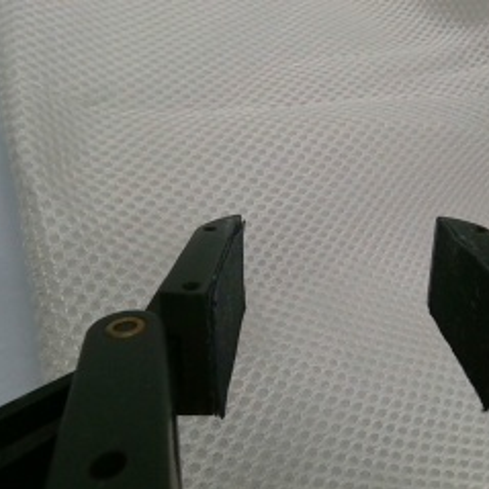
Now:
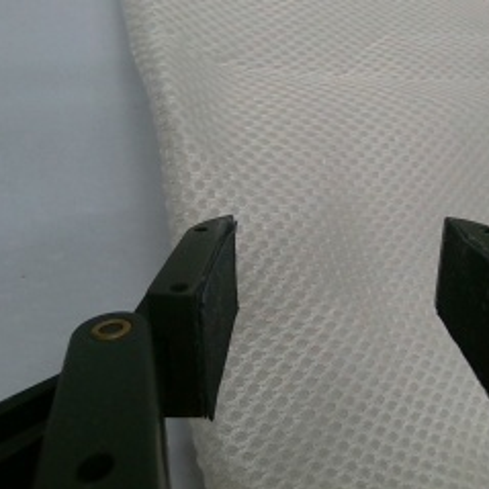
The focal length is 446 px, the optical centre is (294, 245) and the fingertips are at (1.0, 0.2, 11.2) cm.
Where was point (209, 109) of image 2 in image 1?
[74, 156]
